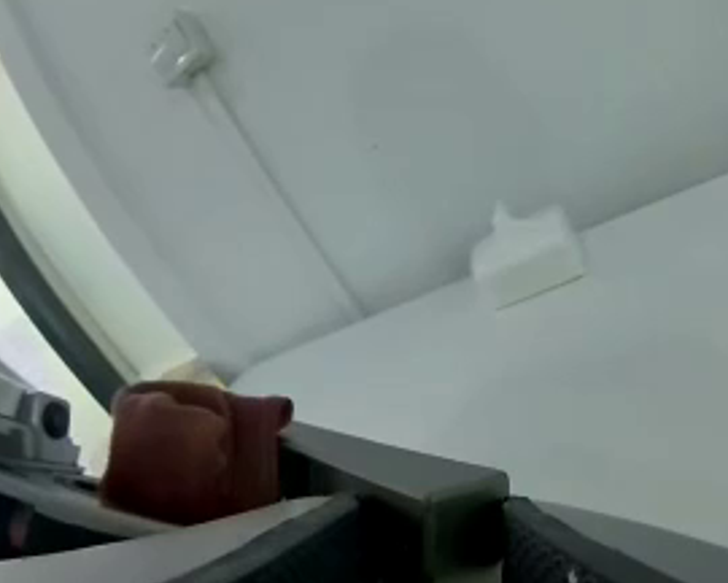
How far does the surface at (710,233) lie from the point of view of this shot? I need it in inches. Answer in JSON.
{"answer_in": 11.1}

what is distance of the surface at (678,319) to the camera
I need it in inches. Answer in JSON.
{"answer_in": 9.1}

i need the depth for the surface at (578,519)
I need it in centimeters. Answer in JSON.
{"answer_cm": 8.2}

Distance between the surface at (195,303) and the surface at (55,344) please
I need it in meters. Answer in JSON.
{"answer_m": 1.152}

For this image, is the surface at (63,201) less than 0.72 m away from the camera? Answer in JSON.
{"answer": false}

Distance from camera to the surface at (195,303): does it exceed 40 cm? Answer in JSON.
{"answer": true}

